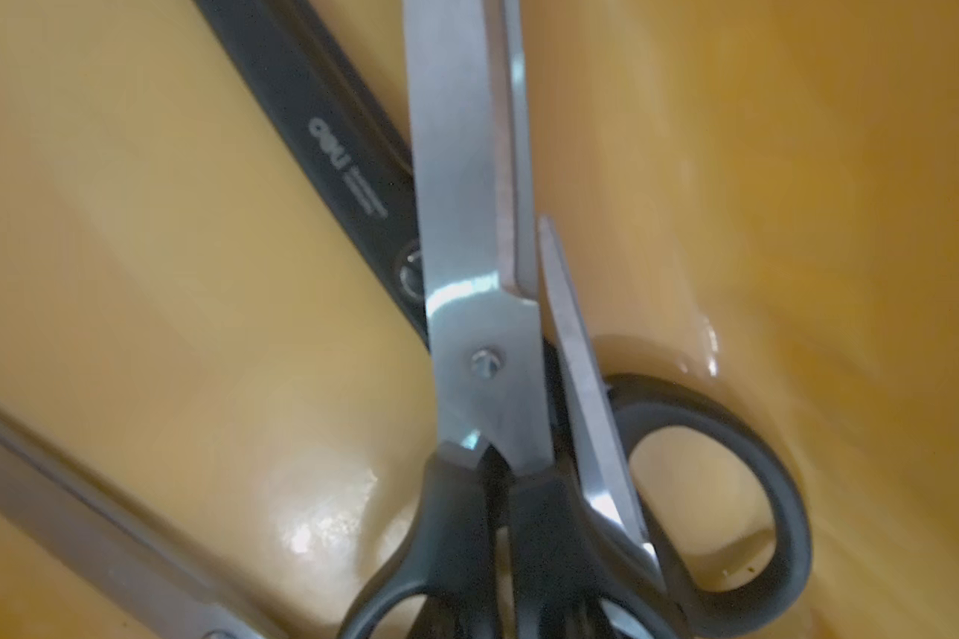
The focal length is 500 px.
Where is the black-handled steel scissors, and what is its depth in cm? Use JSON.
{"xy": [339, 135], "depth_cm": 7.1}
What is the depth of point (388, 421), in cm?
9.4
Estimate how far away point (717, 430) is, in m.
0.093
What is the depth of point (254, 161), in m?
0.077
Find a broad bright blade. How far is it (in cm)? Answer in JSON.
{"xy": [17, 475], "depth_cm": 8.8}
